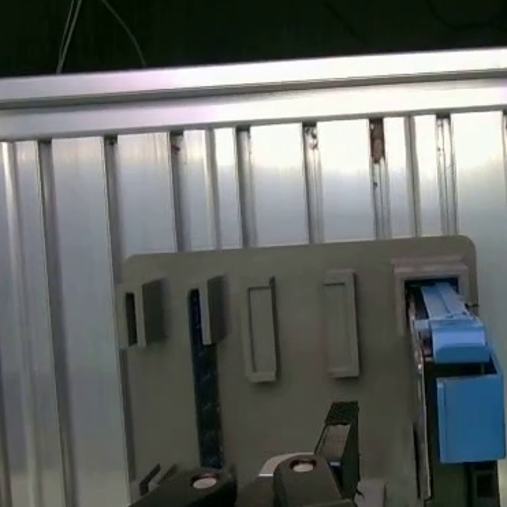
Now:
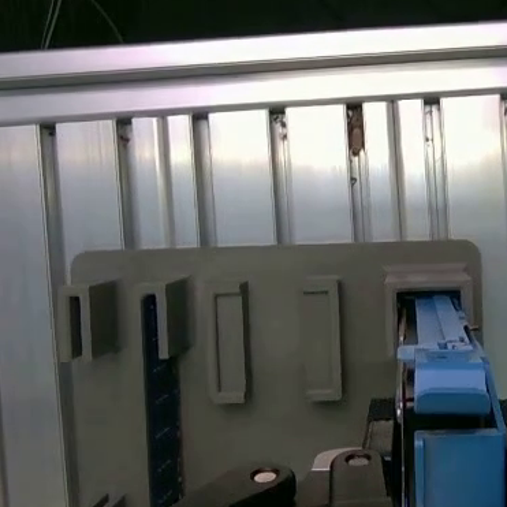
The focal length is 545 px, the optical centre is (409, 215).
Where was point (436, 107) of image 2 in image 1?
[447, 121]
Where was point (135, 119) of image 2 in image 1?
[187, 131]
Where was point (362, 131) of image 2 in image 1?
[383, 142]
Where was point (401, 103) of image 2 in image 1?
[416, 117]
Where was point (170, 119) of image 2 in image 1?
[216, 132]
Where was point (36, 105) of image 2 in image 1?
[100, 119]
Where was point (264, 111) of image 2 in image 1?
[298, 124]
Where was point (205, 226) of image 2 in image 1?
[247, 225]
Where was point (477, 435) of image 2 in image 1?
[483, 378]
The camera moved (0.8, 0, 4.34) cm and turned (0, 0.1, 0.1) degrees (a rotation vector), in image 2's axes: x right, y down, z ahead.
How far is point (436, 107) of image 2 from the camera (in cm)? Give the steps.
In image 1: (447, 121)
Lens distortion: small
Corrected for the turn = (447, 121) rotated by (0, -0.1, -0.1) degrees = (446, 121)
Shift in y = 121 - 107 = 14 px
Pixels from centre = 121 - 215 = -94 px
Depth = (focal length * move down - pixels from centre * move ahead) / shift = (545 * 0 - (-94) * 4.34) / 14 = (0 - (-407.96)) / 14 = 407.96 / 14 = 29.1 cm
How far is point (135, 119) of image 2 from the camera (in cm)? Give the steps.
In image 1: (187, 131)
Lens distortion: small
Corrected for the turn = (187, 131) rotated by (0, -0.1, -0.1) degrees = (186, 131)
Shift in x = 186 - 135 = 51 px
Pixels from centre = 186 - 409 = -223 px
Depth = (focal length * move right - pixels from centre * move ahead) / shift = (545 * 0.8 - (-223) * 4.34) / 51 = (436 - (-967.82)) / 51 = 1403.82 / 51 = 27.5 cm
